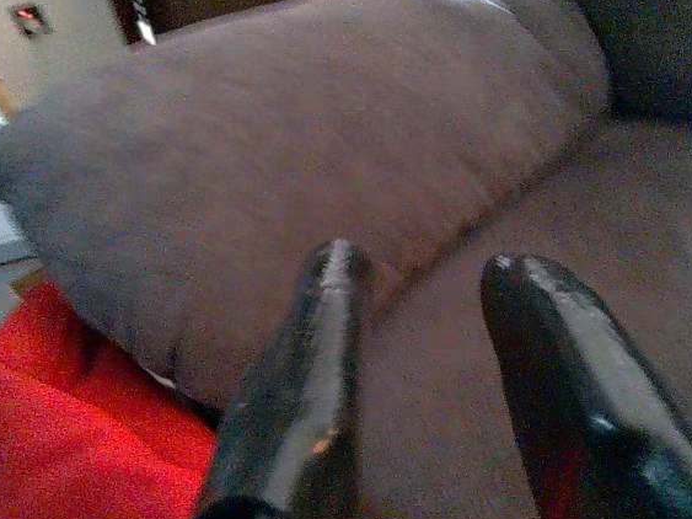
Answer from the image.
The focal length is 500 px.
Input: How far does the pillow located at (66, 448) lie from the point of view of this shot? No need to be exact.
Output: 237 mm
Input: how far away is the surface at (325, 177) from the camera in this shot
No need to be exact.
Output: 291 mm
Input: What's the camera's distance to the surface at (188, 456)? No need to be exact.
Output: 266 mm
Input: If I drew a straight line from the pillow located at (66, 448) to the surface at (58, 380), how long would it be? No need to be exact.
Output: 63 mm
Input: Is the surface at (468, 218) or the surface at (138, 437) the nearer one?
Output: The surface at (138, 437)
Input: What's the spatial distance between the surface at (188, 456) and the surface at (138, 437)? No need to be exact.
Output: 28 mm
